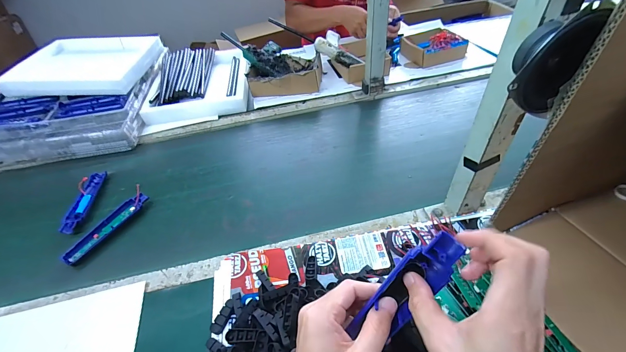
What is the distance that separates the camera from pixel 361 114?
810 millimetres

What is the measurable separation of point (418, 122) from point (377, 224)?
356 mm

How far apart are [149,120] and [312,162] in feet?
1.626

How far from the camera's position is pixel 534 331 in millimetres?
193

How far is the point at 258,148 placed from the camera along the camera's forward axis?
749 mm

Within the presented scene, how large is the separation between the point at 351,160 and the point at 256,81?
0.383 metres

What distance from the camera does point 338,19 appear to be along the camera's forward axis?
40.63 inches

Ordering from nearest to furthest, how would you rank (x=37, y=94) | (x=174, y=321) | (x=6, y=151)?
(x=174, y=321) → (x=6, y=151) → (x=37, y=94)

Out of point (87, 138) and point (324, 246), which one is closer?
point (324, 246)

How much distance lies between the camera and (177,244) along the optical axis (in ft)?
1.801

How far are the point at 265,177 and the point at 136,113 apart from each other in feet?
1.436

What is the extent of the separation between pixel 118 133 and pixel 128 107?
0.089m

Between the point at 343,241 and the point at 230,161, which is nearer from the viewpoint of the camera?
the point at 343,241

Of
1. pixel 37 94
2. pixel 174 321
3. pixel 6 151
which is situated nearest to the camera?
pixel 174 321

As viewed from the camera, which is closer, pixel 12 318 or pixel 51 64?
pixel 12 318

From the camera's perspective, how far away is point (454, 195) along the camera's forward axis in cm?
51.5

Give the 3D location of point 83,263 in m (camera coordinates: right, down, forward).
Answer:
(-0.420, 0.160, 0.538)

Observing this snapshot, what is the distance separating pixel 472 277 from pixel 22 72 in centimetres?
125.6

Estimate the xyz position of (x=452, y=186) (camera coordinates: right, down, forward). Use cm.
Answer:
(24.6, 1.8, 51.8)

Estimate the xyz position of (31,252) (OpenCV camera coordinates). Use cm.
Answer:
(-61.6, 16.8, 64.4)

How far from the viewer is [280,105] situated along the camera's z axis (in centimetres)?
86.2

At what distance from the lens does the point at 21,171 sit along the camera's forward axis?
2.395 feet

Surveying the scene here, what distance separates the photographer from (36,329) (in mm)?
431
